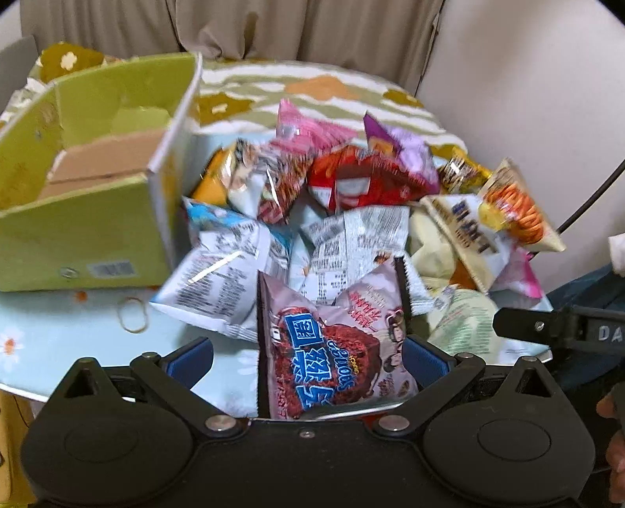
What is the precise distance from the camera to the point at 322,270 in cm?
23.7

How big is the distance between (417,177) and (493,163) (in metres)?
0.869

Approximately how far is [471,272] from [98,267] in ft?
1.081

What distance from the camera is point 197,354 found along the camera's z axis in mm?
112

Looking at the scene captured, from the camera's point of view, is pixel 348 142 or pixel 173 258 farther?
pixel 348 142

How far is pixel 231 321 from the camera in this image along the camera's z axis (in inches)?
7.82

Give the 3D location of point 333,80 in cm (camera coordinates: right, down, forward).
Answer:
(8.5, -67.6, 99.1)

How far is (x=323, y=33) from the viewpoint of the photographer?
3.722 feet

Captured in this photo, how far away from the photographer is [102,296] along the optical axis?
21.9 centimetres

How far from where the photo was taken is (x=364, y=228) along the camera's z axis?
9.35 inches

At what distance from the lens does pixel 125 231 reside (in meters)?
0.170

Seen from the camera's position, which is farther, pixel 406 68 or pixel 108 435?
pixel 406 68

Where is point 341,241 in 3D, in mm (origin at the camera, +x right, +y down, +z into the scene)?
(24, -10, 239)

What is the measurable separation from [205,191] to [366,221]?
147mm

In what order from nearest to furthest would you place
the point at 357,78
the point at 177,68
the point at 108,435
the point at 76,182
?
the point at 108,435 → the point at 76,182 → the point at 177,68 → the point at 357,78

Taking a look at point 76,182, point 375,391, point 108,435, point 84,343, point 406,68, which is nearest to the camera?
point 108,435

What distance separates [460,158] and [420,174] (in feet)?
0.419

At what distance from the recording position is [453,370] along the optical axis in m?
0.082

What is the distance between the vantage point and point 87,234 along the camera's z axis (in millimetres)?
159

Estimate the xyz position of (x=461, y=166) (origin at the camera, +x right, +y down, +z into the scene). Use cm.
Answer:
(20.8, -12.5, 36.1)

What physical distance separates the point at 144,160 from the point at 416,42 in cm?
145.4

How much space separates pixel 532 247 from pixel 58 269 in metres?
0.425

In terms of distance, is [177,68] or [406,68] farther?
[406,68]
